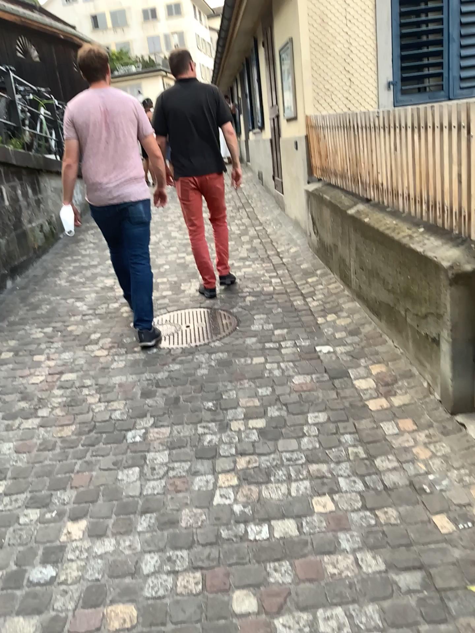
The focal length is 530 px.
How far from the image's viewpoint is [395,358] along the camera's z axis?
2988 millimetres

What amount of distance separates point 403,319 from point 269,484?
1.30 m

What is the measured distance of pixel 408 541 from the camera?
71.9 inches

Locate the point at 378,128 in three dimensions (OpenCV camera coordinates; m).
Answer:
(0.81, -1.07, 3.05)

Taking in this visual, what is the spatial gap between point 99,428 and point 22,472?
0.41 meters

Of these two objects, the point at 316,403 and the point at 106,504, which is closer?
the point at 106,504

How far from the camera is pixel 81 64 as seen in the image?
126 inches

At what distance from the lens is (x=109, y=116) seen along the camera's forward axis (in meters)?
3.20

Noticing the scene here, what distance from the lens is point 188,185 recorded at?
403 cm

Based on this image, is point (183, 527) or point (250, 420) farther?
point (250, 420)

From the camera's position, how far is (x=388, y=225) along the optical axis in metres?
3.02

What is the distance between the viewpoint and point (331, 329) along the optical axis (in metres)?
3.49

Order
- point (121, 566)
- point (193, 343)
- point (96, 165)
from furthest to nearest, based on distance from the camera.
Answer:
point (193, 343), point (96, 165), point (121, 566)

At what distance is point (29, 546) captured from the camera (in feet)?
6.38

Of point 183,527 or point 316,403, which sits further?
point 316,403

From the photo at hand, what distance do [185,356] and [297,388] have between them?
2.71ft

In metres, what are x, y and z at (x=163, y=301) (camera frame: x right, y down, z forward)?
(-0.61, -0.11, 4.32)

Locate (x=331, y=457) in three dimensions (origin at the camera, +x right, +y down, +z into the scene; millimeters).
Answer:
(402, 617, 2283)

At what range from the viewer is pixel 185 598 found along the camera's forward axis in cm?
168

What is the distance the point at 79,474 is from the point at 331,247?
9.27 feet

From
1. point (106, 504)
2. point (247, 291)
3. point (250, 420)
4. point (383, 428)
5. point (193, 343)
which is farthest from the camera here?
point (247, 291)

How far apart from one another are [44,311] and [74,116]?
175 centimetres

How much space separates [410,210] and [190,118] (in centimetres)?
187
